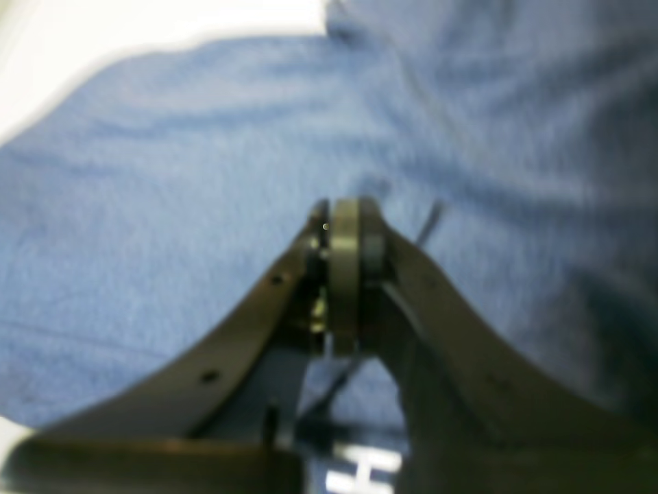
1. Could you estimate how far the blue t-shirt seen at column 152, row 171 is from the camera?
~12.7 inches
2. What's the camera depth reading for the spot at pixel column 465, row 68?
~9.0 inches
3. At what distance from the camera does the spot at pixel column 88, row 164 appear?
~14.2 inches
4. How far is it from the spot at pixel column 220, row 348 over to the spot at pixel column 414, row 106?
~8.4 inches
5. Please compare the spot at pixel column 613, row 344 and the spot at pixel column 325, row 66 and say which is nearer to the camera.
the spot at pixel column 613, row 344
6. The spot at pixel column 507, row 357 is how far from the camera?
~2.4 inches
